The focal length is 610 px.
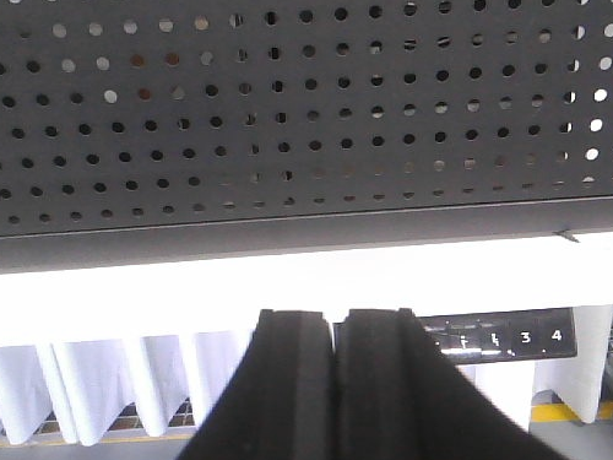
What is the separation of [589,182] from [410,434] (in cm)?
27.5

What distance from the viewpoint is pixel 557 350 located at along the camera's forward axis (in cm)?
32.2

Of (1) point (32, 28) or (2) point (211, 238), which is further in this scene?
(2) point (211, 238)

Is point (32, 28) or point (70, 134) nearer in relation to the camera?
point (32, 28)

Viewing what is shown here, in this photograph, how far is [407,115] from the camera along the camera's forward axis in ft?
0.97

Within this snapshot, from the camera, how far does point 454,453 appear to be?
7.1 centimetres

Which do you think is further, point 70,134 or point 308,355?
point 70,134

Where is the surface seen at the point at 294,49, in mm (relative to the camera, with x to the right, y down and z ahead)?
(-6, -85, 281)

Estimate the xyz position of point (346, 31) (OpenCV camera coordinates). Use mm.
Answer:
(18, -92, 276)

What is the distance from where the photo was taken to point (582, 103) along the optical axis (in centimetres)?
29.3

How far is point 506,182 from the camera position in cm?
31.6

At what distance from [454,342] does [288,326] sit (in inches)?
9.36

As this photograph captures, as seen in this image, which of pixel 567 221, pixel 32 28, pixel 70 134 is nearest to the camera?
pixel 32 28

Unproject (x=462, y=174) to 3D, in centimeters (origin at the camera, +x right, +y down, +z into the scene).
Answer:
(8.2, -2.9, 31.3)

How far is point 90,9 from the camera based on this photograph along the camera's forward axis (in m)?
0.27

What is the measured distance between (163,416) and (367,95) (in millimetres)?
930

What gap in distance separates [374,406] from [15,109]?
0.27 meters

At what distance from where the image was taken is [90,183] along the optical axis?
0.32m

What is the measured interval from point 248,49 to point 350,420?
0.750 feet

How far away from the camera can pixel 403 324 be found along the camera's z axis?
0.355 feet

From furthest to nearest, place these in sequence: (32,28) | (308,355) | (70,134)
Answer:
(70,134)
(32,28)
(308,355)

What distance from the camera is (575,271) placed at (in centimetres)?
31.5

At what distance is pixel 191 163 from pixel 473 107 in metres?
0.14
